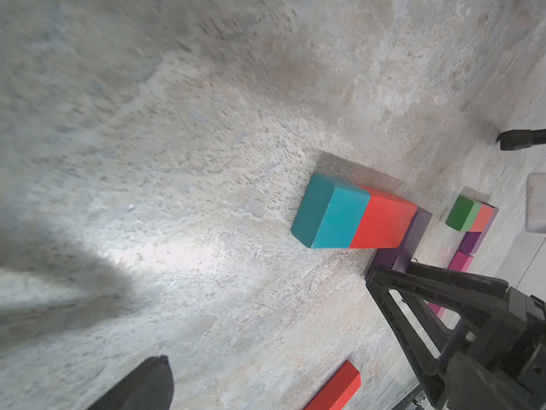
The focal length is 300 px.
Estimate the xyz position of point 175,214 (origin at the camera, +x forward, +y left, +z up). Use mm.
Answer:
(102, 31, -3)

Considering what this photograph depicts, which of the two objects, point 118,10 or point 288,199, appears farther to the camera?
point 288,199

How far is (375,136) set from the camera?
0.147 metres

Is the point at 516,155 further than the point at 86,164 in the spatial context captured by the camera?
Yes

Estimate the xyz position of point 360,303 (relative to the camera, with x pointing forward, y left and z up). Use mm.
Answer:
(223, -68, -71)

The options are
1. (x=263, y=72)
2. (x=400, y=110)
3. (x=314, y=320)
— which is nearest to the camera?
(x=263, y=72)

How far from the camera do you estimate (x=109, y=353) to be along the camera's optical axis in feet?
0.363

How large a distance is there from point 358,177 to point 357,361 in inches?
7.79

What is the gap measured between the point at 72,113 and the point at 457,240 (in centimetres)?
35.9

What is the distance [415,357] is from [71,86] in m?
0.210

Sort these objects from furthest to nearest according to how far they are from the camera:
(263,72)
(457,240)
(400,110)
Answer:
(457,240), (400,110), (263,72)

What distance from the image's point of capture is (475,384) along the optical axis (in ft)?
0.235

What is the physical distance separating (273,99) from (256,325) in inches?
4.09

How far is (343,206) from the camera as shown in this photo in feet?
0.428

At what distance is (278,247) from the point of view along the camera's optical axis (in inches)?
5.47

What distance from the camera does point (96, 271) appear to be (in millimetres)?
96

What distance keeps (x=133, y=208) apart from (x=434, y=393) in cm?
19.3

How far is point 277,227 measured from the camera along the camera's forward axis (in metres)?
0.133

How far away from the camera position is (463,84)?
0.585 ft

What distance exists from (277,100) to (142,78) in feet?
0.141

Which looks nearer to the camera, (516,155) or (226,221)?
(226,221)

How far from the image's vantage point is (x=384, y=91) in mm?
137

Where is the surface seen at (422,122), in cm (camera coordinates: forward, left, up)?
(16.8, -9.1, 4.6)
